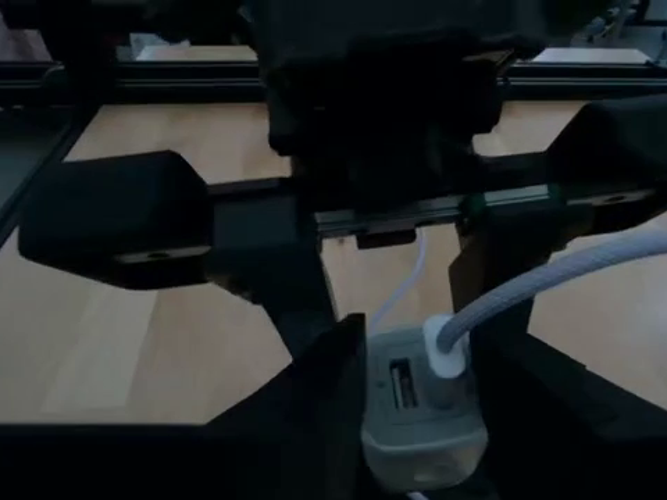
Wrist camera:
From this vantage point, how far off is the spot at pixel (664, 132)? In mm, please.
=> 92 mm.
Camera distance of the spot at pixel (2, 64)? In mm, please.
=> 484 mm.
Please report how much more distance separates the camera from the spot at pixel (184, 70) than from the spot at pixel (557, 378). In mm, please.
=> 448 mm.
If I'm looking through this camera, how far away is the spot at pixel (227, 324)? In mm, please.
=> 280 mm.
what depth is the spot at pixel (432, 356) at
In mm, please.
=> 93 mm.
What's the distance to the spot at pixel (213, 96) from the camera position? In mm, please.
=> 499 mm.
Let me check the distance from the spot at pixel (184, 70) to the spot at pixel (664, 132). In mm, please.
=> 516 mm.
Please determine how far apart the spot at pixel (2, 64) and the spot at pixel (432, 356) are. In mm, please.
=> 571 mm.
